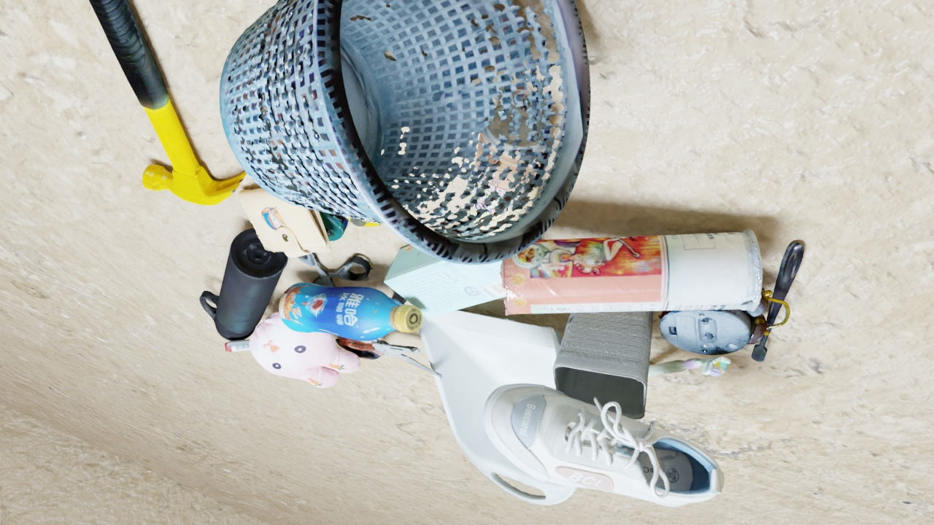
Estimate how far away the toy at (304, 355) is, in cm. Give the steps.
Opposite edges: (255, 329), (356, 370)
True size parallel to the image plane ≈ 15.7 cm
Size in the image = √((356 − 255)² + (370 − 329)²) = 109 px
Focal length ≈ 670 px
Depth = focal length × true size / size in the image = 670 × 15.7 / 109 = 96.5 cm
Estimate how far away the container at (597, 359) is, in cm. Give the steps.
Opposite edges: (631, 312), (631, 418)
True size parallel to the image plane ≈ 11.0 cm
Size in the image = 418 − 312 = 106 px
Depth = focal length × true size / size in the image = 670 × 11.0 / 106 = 69.5 cm
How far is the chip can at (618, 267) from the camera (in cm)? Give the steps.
Opposite edges: (503, 285), (762, 272)
True size parallel to the image plane ≈ 22.9 cm
Size in the image = √((762 − 503)² + (285 − 272)²) = 259 px
Depth = focal length × true size / size in the image = 670 × 22.9 / 259 = 59.2 cm
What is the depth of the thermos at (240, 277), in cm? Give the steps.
Opposite edges: (273, 252), (223, 337)
True size parallel to the image plane ≈ 13.2 cm
Size in the image = √((273 − 223)² + (337 − 252)²) = 99 px
Depth = focal length × true size / size in the image = 670 × 13.2 / 99 = 89.3 cm
